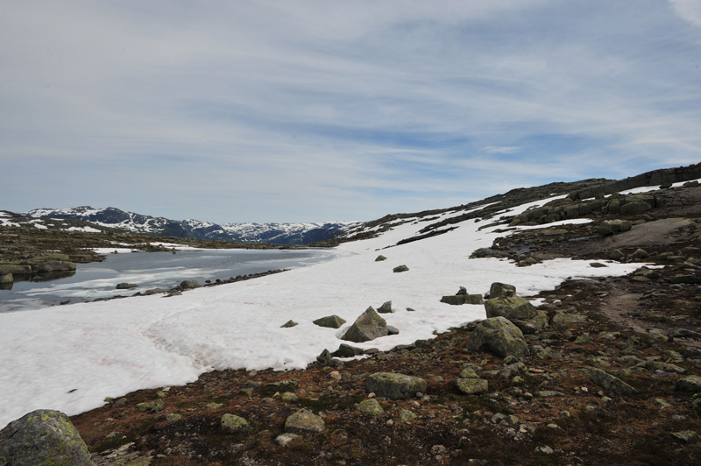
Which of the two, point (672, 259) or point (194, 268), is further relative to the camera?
point (194, 268)

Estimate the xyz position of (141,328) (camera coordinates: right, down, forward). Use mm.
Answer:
(-13495, 6139, 18922)

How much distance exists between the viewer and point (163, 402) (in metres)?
9.62

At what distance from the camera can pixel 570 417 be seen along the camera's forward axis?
6.55 metres

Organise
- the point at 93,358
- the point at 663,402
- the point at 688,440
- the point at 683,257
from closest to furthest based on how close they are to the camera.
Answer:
the point at 688,440
the point at 663,402
the point at 93,358
the point at 683,257

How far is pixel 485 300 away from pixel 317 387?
12.6 meters

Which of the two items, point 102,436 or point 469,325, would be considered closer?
point 102,436

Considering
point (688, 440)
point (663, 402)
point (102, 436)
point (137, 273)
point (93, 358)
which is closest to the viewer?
point (688, 440)

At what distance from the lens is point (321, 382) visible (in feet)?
33.3

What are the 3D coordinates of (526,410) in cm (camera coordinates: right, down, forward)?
(423, 427, 705)

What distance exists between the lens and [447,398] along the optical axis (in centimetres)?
807

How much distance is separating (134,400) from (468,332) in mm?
13523

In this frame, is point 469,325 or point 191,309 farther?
point 191,309

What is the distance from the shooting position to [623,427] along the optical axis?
6062mm

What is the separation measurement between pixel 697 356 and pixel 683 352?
0.34m

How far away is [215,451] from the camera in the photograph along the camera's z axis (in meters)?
6.54

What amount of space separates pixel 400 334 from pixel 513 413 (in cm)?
766

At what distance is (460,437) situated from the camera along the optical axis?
6.34 metres

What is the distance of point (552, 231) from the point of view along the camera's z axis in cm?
3403

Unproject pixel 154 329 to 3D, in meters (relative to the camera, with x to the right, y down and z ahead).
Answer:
(-12.31, 6.09, 18.42)

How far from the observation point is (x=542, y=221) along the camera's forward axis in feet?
141

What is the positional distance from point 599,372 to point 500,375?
2413 mm

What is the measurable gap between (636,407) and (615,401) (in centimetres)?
38
